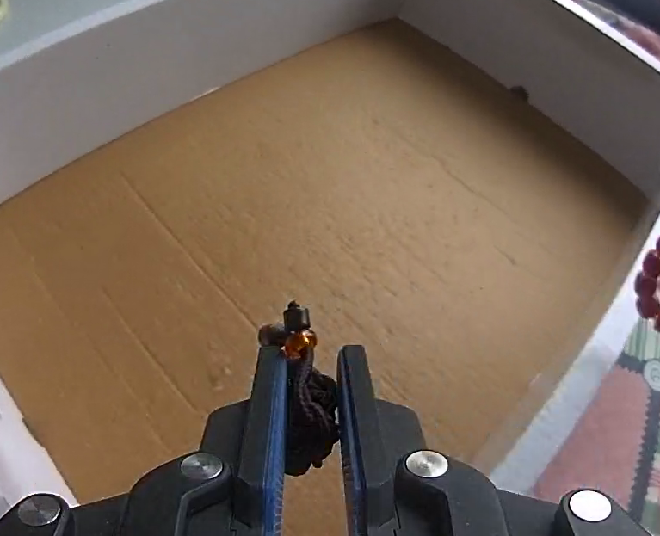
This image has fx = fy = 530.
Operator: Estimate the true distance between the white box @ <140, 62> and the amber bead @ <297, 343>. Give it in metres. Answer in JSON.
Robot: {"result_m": 0.250}
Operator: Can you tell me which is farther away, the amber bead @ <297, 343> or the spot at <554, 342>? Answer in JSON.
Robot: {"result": "spot at <554, 342>"}
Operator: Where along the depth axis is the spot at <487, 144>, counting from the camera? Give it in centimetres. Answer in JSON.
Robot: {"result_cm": 38.2}
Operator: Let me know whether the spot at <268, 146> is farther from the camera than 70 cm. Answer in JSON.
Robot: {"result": false}
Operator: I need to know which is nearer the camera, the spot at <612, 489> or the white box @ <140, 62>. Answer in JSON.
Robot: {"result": "spot at <612, 489>"}
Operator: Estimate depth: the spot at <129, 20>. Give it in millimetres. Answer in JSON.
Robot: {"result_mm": 266}
